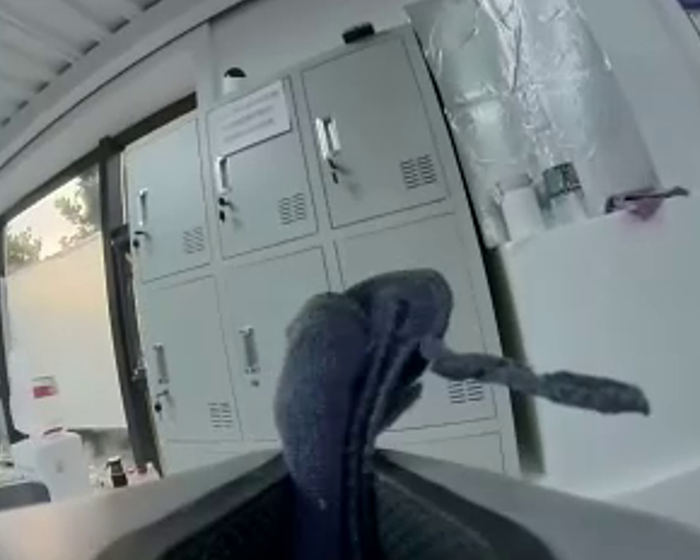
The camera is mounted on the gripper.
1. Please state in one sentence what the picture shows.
The picture shows a dark, fuzzy object close to the camera in front of a bank of pale grey metal lockers in a room with a window.
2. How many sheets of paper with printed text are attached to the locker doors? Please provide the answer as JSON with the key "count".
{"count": 1}
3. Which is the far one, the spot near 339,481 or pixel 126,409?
pixel 126,409
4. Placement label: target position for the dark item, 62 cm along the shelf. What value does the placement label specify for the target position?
The placement label specifies a target position of 62 cm.
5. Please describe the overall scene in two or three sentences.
A dark, fuzzy, curved object with a thin strand extending to the right occupies the foreground. Behind it stands a bank of pale grey metal lockers with handles and ventilation slots, flanked by a window on the left and a crinkled, silvery surface on the upper right. Several bottles and containers are visible at the lower left and on a white surface to the right.
